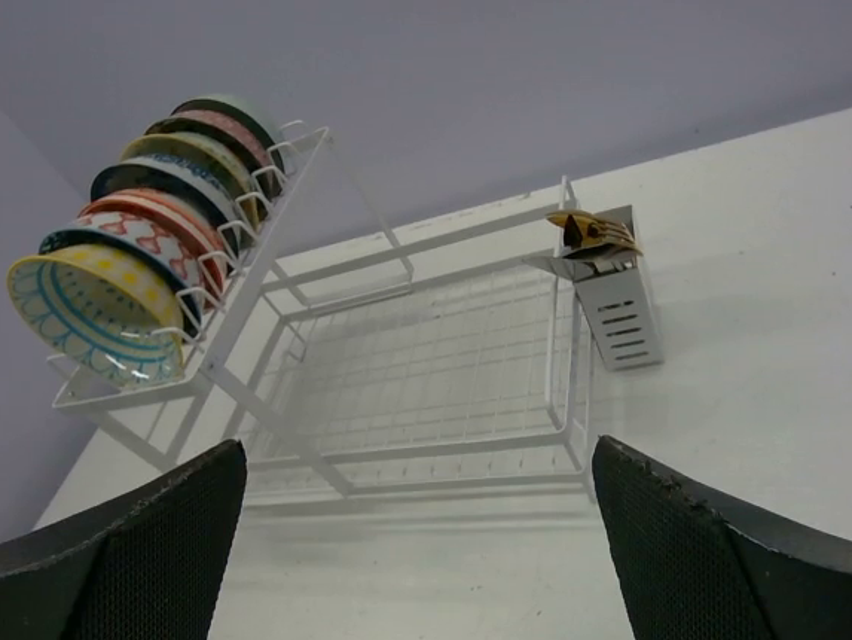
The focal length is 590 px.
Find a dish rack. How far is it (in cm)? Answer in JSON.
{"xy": [394, 380], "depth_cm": 65.7}
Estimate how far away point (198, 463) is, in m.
0.12
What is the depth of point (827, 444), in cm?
41.1
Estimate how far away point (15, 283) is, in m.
0.38
